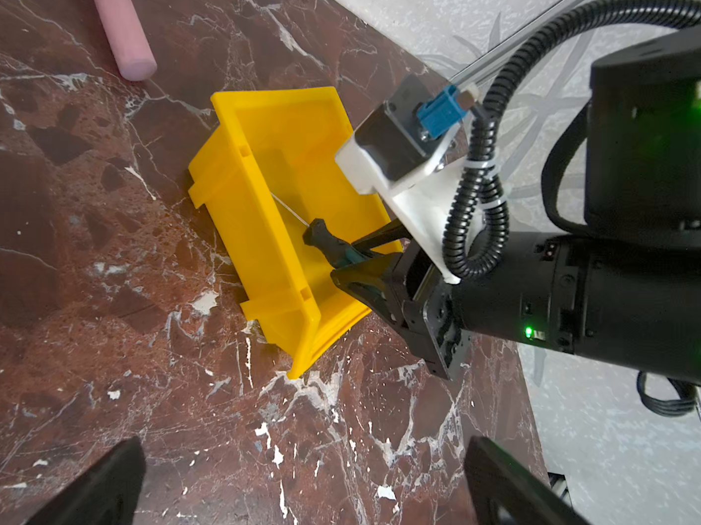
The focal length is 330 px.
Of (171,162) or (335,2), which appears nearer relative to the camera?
(171,162)

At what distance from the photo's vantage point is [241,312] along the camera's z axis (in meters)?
0.252

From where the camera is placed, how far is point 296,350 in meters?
0.229

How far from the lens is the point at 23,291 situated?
15.8 cm

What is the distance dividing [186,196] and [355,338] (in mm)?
203

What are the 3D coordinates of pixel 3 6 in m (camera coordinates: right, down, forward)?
(-0.214, -0.149, 0.179)

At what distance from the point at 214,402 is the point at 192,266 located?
0.092 metres

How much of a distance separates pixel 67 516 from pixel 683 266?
211 millimetres

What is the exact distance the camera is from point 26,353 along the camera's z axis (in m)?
0.154

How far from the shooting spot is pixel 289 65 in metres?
0.362

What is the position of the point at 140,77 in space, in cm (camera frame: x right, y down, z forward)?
(-15.3, -12.7, 22.6)

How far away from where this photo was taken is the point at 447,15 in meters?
0.603

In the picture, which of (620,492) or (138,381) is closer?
(138,381)

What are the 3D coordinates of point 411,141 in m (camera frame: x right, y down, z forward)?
(0.026, -0.051, 0.157)

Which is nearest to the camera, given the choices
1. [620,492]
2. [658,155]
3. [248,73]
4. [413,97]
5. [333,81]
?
[658,155]

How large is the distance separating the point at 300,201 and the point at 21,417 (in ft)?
0.821

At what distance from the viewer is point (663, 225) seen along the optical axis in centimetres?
13.9

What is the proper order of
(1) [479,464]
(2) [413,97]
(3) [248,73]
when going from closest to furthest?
(1) [479,464] < (2) [413,97] < (3) [248,73]

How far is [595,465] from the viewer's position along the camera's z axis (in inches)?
24.78

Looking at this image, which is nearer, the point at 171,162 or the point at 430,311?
the point at 430,311

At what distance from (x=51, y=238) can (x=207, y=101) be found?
0.532 feet

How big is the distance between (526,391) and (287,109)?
0.599 metres

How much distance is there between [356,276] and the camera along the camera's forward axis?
0.764 feet
